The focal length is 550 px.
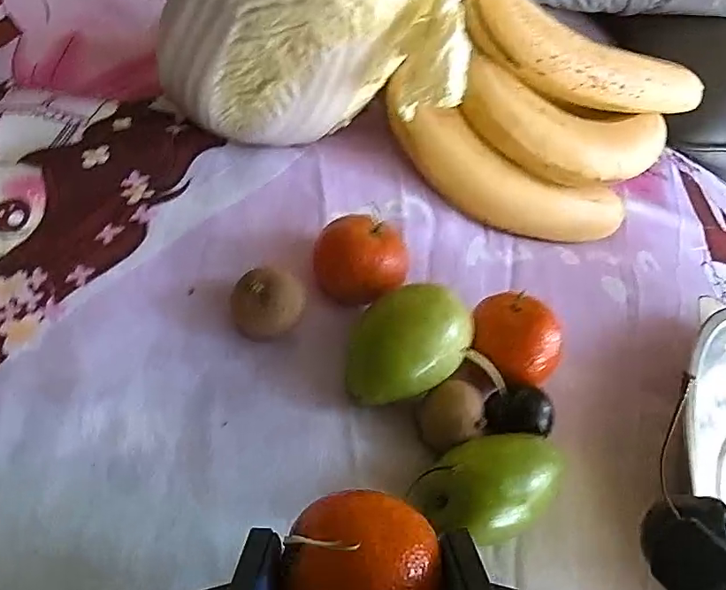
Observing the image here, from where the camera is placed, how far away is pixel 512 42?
0.234 m

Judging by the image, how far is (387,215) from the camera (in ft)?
0.838

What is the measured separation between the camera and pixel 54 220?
0.206 m

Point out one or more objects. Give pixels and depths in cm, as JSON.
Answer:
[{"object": "orange", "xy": [362, 574], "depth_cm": 9.4}, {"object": "cartoon-printed bed sheet", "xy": [3, 488], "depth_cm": 13.9}]

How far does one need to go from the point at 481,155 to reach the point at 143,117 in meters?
0.174

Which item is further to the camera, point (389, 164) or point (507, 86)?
point (389, 164)

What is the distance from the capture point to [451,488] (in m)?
0.164

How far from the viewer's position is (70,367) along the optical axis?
6.73 inches

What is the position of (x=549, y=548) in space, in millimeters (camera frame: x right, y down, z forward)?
(72, 93, 180)

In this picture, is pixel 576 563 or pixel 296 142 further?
pixel 296 142

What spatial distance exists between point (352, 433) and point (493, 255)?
127 mm

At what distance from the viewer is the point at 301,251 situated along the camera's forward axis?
229 mm

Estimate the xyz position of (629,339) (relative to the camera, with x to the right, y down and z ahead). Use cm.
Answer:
(14.0, 1.8, 26.1)

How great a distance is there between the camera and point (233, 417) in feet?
0.586

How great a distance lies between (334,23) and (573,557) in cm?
22.5

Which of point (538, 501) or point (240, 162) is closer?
point (538, 501)

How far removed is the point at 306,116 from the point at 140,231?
8.9 cm

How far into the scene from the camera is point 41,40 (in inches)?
11.20
